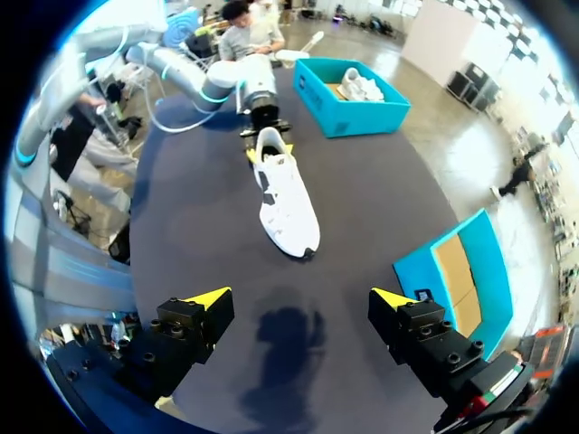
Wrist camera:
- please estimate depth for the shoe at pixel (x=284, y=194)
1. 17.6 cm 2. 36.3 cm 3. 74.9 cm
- 2.
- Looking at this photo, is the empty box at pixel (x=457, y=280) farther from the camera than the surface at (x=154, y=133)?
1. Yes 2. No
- 2.
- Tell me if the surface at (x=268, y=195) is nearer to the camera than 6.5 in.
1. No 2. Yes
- 1.
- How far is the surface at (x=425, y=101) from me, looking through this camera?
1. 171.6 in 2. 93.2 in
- 2.
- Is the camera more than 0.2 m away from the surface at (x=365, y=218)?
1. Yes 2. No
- 1.
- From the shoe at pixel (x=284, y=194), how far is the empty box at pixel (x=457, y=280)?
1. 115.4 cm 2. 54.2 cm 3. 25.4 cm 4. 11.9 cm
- 2.
